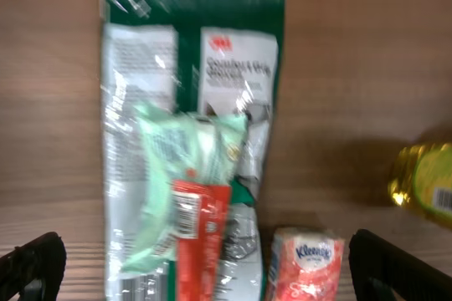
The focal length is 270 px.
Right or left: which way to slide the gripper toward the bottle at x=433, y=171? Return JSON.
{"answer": "right"}
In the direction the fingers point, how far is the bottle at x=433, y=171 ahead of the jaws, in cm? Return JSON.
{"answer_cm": 10.9}
